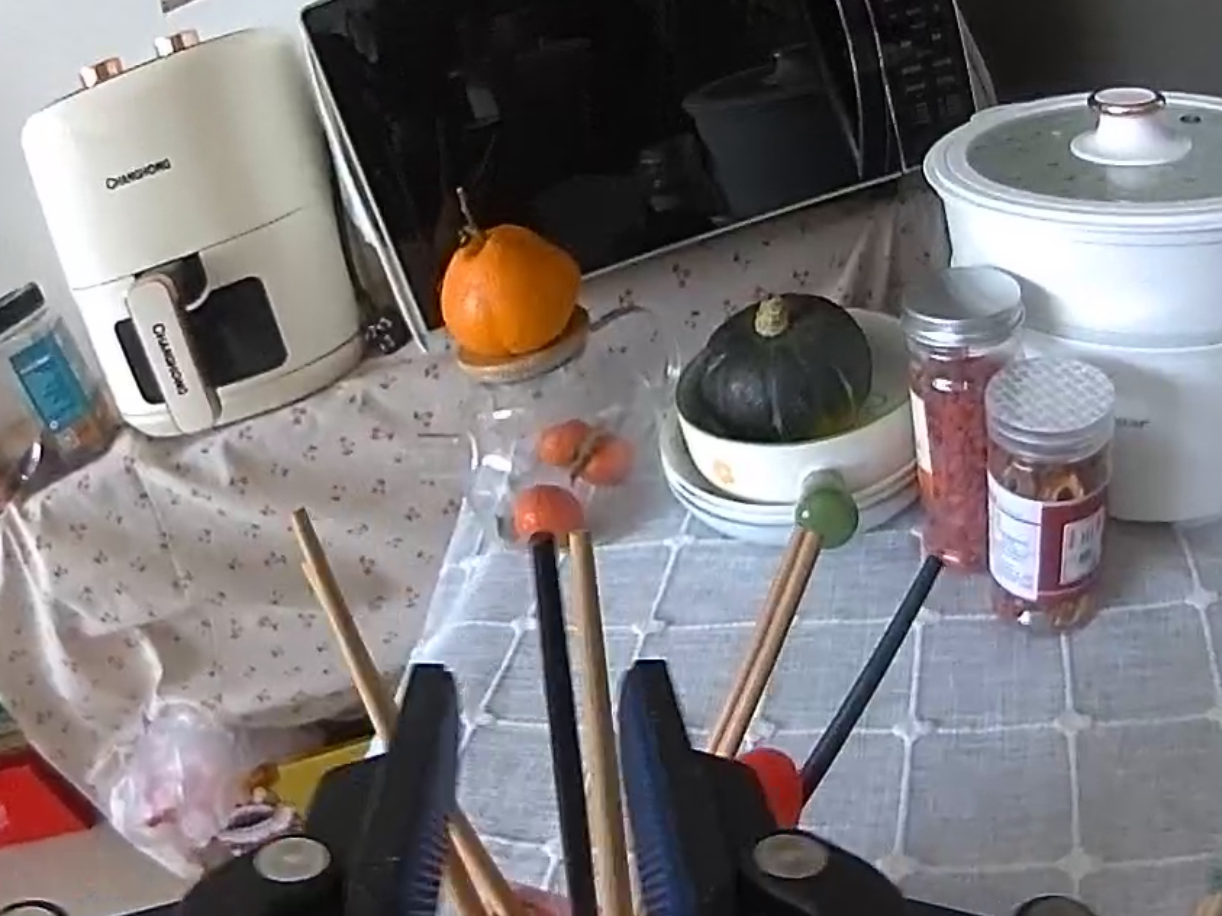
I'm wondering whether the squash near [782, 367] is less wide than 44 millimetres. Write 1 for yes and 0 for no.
0
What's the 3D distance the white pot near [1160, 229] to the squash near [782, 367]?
215 millimetres
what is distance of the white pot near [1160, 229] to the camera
299 millimetres
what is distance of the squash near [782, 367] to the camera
464 millimetres
